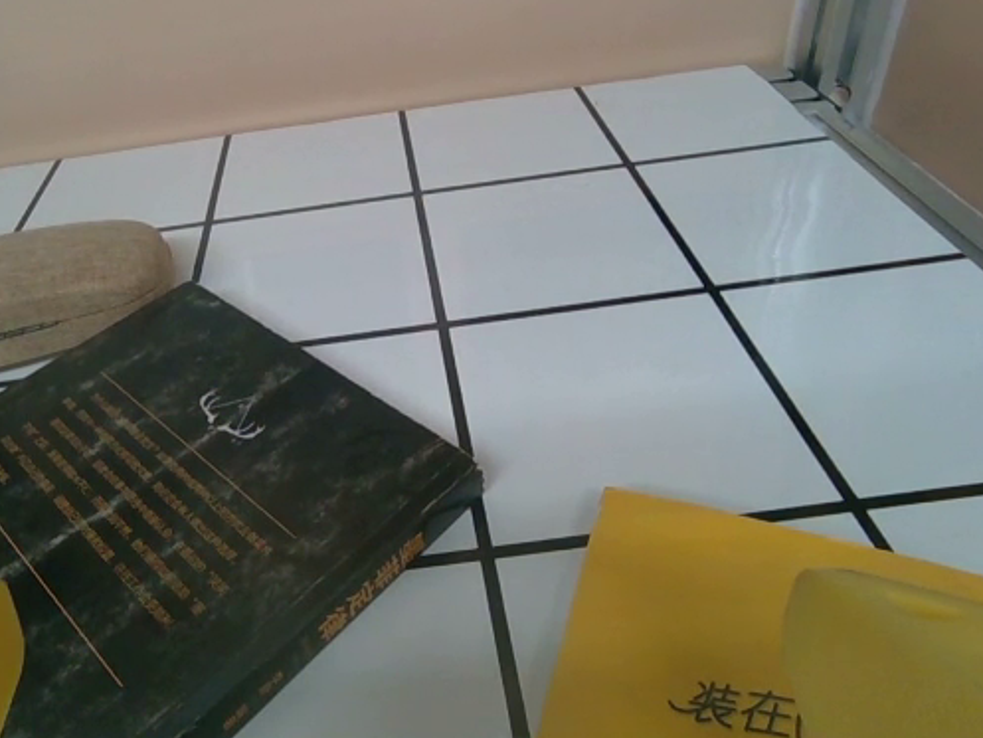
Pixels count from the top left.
Looking from the camera, where would a wedge on the yellow-orange book at pixel (701, 657) stop it from drifting sideways into the dark brown book at pixel (147, 539), right or left?
Answer:
left
Which direction, left or right in the image, do you nudge the dark brown book at pixel (147, 539) to move it nearer the yellow-orange book at pixel (701, 657)?
Answer:
right
Which of the dark brown book at pixel (147, 539) or the yellow-orange book at pixel (701, 657) leaves more empty space between itself and the bottom of the image?
Answer:
the dark brown book
In a NumPy image array indexed as img[row, col] with row 0 at the top, is the row index of the dark brown book at pixel (147, 539) smaller than that of the yellow-orange book at pixel (701, 657)?
Answer:
yes
